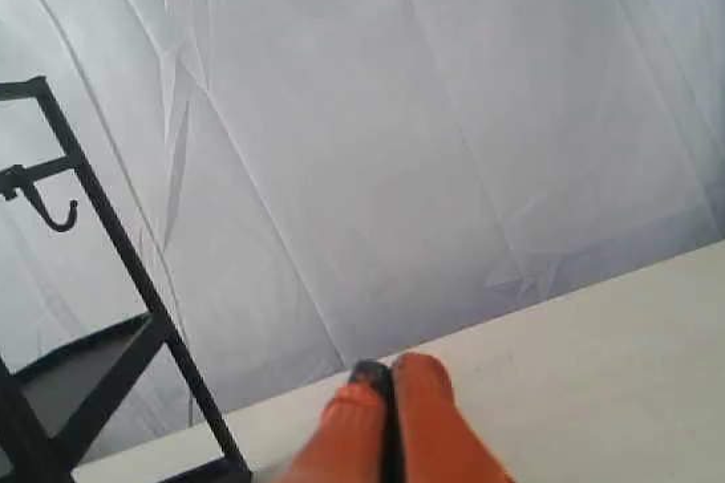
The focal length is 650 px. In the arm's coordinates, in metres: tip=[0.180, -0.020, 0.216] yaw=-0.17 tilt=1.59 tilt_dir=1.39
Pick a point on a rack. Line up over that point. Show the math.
Rack: at (53, 406)
Spot straight below the gripper: below the picture
Offset right in the picture ≈ -0.260 m
Offset up in the picture ≈ 0.254 m
Picture right, in the arm's axes = (cos(yaw), sin(yaw)) = (cos(-0.17), sin(-0.17)) = (0.986, -0.169)
Picture up, in the arm's axes = (-sin(yaw), cos(yaw)) = (0.169, 0.986)
Move = offset right × picture right + offset up × picture up = -0.260 × (0.986, -0.169) + 0.254 × (0.169, 0.986) = (-0.213, 0.294) m
Goal = tip + move = (0.180, -0.020) + (-0.213, 0.294) = (-0.033, 0.274) m
Distance to move = √((-0.213)² + 0.294²) = 0.363 m
Lined up before the move (within 0.02 m)? 0.363 ≥ 0.02, so no
